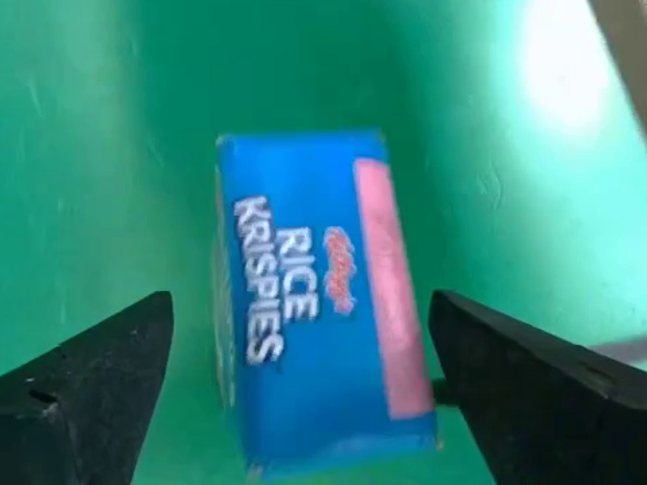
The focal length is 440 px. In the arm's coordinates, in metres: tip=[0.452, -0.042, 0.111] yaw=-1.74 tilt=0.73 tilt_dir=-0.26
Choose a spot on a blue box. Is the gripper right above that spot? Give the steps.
Blue box: at (314, 284)
Going straight down, the gripper lands at: (311, 316)
Error right in the image: about -0.003 m
Error up in the image: about 0.002 m
Image right, in the arm's axes = (cos(yaw), sin(yaw)) = (cos(-1.74), sin(-1.74)) = (-0.168, -0.986)
Image up, in the arm's axes = (-sin(yaw), cos(yaw)) = (0.986, -0.168)
Move = error right * image right + error up * image up = -0.003 * (-0.168, -0.986) + 0.002 * (0.986, -0.168) = (0.002, 0.003) m
Target = tip + move = (0.452, -0.042) + (0.002, 0.003) = (0.454, -0.039) m
Distance to move = sqrt(0.002^2 + 0.003^2) = 0.004 m
Lined up (within 0.02 m)? 0.004 < 0.02, so yes
